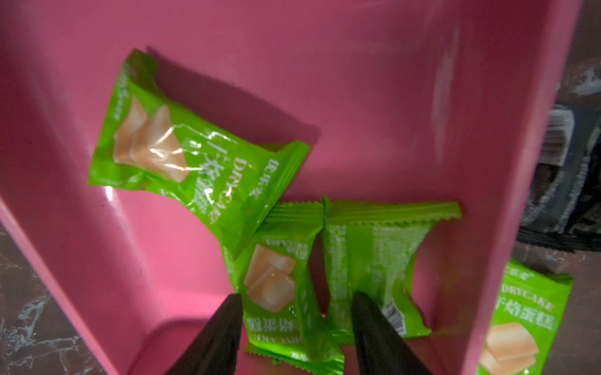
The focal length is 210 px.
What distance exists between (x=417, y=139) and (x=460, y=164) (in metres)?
0.016

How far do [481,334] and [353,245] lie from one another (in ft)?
0.173

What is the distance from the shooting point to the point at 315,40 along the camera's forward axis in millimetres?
75

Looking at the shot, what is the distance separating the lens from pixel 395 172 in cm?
8.5

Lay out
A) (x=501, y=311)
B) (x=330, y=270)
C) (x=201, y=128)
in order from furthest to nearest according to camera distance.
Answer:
(x=501, y=311)
(x=330, y=270)
(x=201, y=128)

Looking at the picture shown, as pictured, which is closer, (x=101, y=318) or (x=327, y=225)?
(x=327, y=225)

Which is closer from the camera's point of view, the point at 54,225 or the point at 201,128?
the point at 201,128

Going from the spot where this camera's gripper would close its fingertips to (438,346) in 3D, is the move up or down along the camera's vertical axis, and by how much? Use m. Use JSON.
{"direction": "down", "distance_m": 0.021}

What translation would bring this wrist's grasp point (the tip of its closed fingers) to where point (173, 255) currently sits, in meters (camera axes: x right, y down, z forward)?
(-0.067, -0.014, 0.021)

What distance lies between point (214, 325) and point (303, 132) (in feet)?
0.242

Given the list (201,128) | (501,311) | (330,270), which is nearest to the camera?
(201,128)

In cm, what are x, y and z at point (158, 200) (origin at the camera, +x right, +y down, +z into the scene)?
(-6.8, 0.7, 10.5)

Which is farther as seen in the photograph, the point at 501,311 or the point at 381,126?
the point at 501,311

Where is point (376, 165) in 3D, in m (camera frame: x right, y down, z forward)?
(0.033, -0.007, 0.085)

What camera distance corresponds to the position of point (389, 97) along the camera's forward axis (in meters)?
0.077

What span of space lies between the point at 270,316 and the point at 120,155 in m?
0.085

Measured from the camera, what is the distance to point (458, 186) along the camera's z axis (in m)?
0.074

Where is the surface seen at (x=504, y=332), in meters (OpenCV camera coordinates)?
(0.119, 0.079, 0.119)

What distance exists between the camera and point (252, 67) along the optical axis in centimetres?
7.9

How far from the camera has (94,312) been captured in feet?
0.328

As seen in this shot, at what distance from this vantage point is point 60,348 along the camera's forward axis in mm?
180

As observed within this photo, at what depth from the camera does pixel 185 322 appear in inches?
5.22

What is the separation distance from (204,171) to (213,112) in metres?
0.028

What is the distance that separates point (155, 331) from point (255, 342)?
7.2cm

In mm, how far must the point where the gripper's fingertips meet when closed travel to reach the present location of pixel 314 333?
15

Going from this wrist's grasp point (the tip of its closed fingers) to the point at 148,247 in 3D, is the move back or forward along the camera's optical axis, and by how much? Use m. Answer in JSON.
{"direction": "forward", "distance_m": 0.020}

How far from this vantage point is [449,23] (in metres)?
0.068
